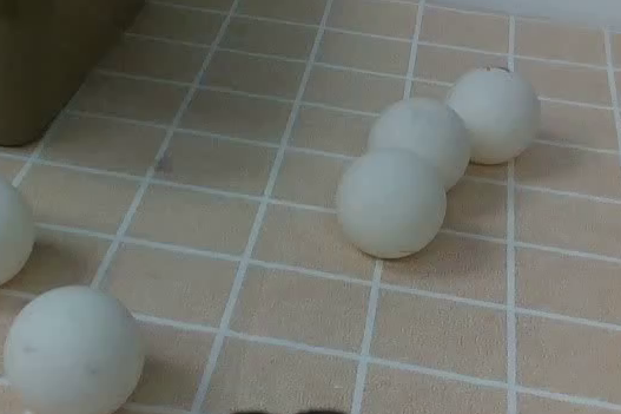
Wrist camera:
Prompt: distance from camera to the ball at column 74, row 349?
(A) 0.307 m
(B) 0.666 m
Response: (A)

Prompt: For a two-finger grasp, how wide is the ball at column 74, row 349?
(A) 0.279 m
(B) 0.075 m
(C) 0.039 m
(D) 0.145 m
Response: (C)

